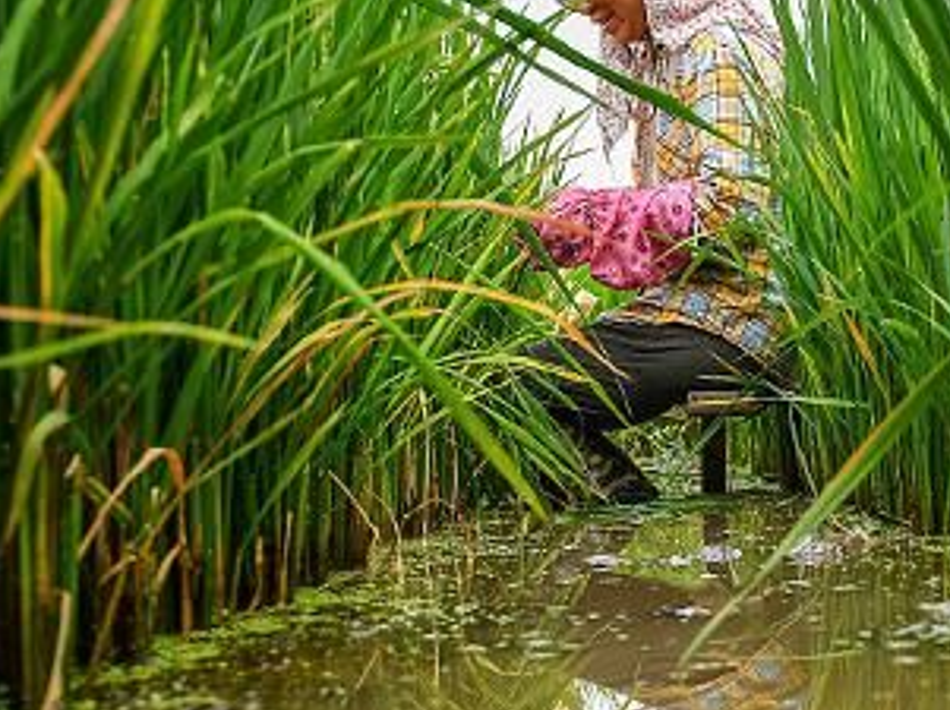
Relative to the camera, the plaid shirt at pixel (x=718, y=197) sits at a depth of 3.18 m.
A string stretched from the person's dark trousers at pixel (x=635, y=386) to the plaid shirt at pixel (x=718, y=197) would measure 0.46 m.
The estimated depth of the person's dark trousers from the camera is 2.96 m.
